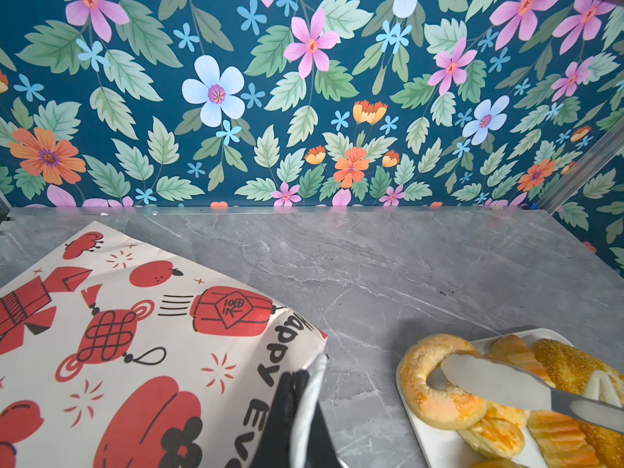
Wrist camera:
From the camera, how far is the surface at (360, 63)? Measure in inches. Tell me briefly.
The surface at (360, 63) appears at a camera distance of 15.8 in.

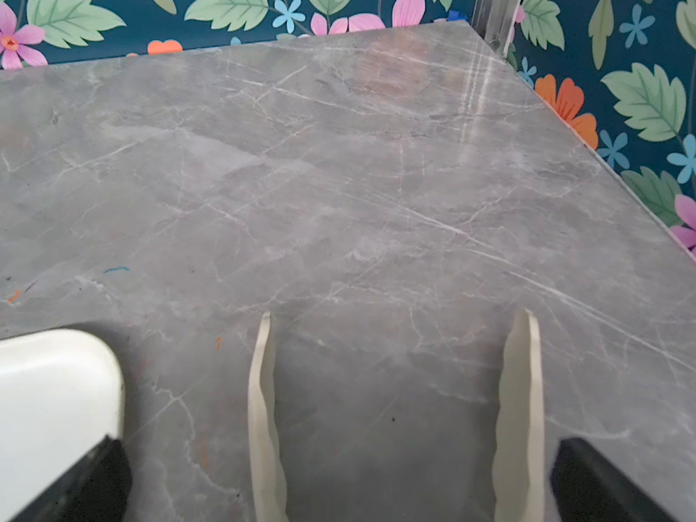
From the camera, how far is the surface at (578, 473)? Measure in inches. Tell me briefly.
The surface at (578, 473) appears at a camera distance of 3.3 in.

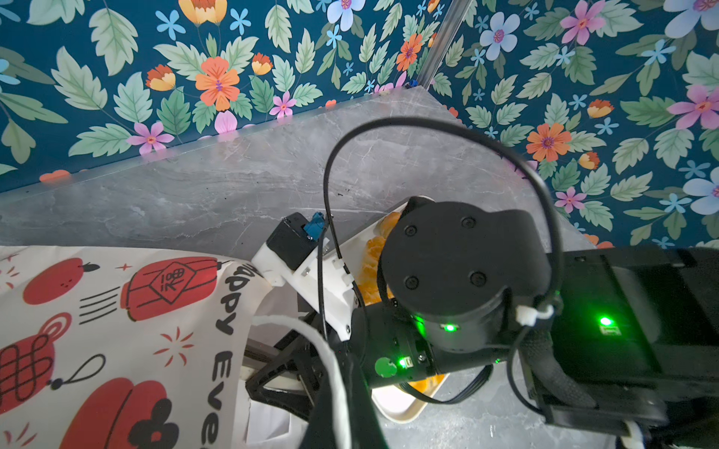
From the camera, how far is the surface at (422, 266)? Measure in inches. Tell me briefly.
The surface at (422, 266) appears at a camera distance of 4.4 in.

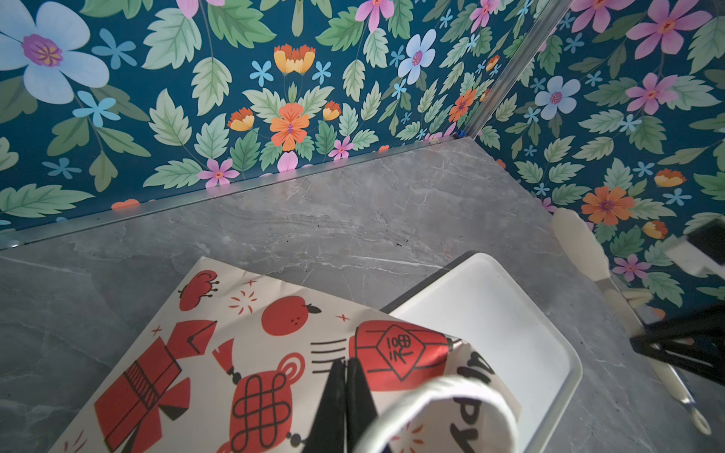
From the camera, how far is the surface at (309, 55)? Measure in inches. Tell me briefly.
The surface at (309, 55) appears at a camera distance of 14.3 in.

